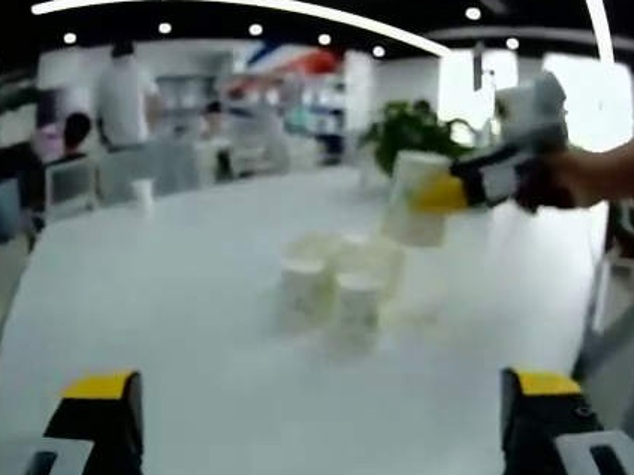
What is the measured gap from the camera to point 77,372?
27.9cm

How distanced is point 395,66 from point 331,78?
1375mm

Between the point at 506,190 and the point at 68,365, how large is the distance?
1.733 feet

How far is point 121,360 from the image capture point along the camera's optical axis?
1.032 feet

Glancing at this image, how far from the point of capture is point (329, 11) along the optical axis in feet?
12.513

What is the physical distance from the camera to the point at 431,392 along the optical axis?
290 mm

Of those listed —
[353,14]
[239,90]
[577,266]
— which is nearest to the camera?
[577,266]

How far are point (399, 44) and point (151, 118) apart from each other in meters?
5.413

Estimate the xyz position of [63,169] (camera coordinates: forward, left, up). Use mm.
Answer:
(1536, 1627, 441)

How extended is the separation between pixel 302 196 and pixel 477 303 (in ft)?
2.292

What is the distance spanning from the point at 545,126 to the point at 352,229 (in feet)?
1.755

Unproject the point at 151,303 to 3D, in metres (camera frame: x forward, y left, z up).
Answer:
(0.433, 0.252, -0.102)

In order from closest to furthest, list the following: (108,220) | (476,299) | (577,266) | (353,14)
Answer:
(476,299), (577,266), (108,220), (353,14)

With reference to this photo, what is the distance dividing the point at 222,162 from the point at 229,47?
3.125 m

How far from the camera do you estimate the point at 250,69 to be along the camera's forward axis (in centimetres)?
497.6

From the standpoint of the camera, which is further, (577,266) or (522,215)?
(522,215)

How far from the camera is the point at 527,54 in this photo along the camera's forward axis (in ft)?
12.235

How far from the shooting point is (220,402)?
0.278 meters

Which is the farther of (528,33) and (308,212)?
(528,33)

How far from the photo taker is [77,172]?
163.8 centimetres

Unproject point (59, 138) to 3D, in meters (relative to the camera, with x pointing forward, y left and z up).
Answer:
(2.113, 2.371, 0.922)

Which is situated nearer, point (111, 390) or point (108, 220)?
point (111, 390)

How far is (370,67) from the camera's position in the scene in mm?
6195
